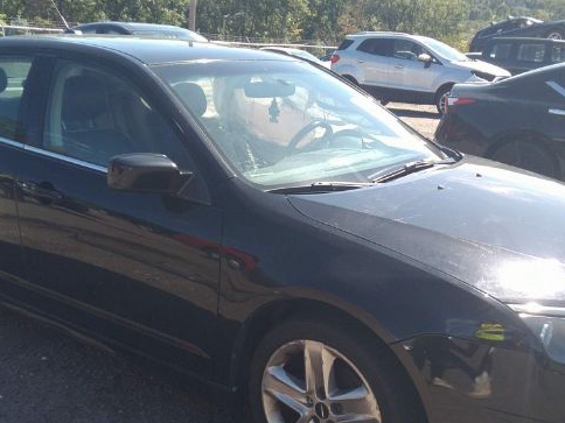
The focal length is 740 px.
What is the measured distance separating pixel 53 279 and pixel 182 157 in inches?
38.5

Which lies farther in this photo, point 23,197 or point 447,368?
point 23,197

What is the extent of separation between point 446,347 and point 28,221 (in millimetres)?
2190

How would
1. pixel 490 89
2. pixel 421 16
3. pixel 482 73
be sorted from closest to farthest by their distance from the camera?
pixel 490 89 → pixel 482 73 → pixel 421 16

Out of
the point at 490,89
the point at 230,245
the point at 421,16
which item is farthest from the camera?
the point at 421,16

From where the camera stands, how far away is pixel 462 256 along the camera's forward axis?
2.56m

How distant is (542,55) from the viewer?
679 inches

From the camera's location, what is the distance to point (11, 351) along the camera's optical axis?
4.03 metres

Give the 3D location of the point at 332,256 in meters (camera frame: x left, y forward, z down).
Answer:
(-0.18, 2.64, 0.16)

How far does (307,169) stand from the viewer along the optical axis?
326 cm

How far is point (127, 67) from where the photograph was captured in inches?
136

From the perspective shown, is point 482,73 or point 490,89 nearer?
point 490,89

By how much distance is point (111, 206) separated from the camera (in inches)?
128

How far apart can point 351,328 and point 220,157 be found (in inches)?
37.5

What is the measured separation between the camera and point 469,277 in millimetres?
2456

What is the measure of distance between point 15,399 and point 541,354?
8.09ft

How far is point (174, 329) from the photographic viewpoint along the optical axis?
311 cm

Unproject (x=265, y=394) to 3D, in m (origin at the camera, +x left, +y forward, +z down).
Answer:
(0.07, 2.85, 0.71)

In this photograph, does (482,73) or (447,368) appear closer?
(447,368)

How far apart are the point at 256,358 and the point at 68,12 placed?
6024 cm

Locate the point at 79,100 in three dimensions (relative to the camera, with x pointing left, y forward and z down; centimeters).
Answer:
(97, 363, -53)

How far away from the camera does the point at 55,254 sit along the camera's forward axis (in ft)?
11.6

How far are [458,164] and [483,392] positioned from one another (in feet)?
5.43
